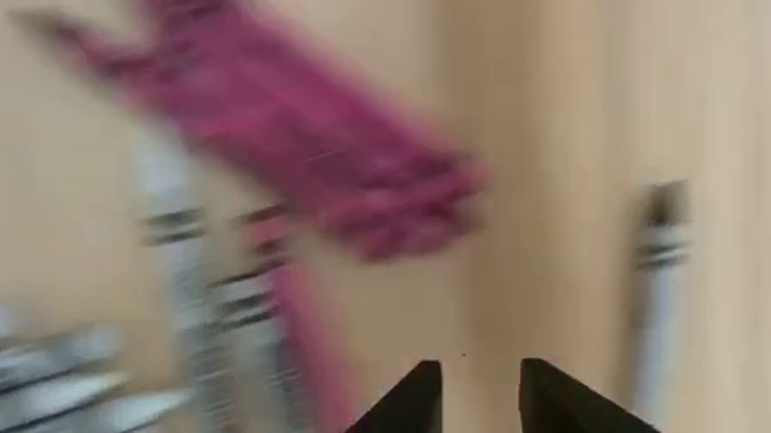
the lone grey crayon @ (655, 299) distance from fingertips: 0.071m
